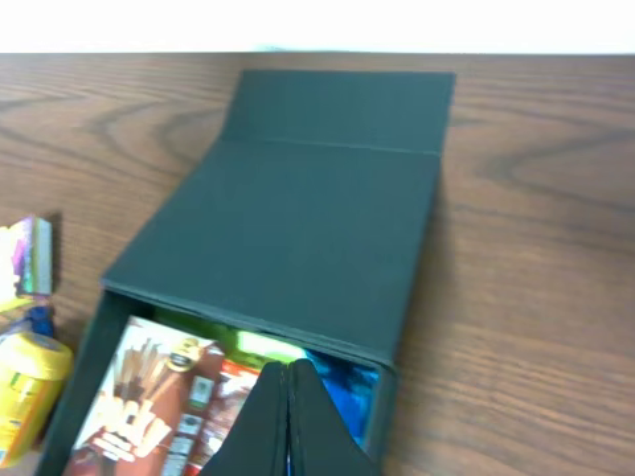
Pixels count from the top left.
Q: I'd like the distance from the camera to pixel (462, 259).
A: Looks like 12 inches.
Q: How distant is pixel (470, 225) from pixel (265, 284)?
A: My estimate is 6 inches.
Q: Which has the larger depth value, pixel (633, 110) or pixel (265, 284)?
A: Pixel (633, 110).
Q: I want the one farther from the camera, pixel (95, 205) or pixel (158, 314).
A: Pixel (95, 205), it's more distant.
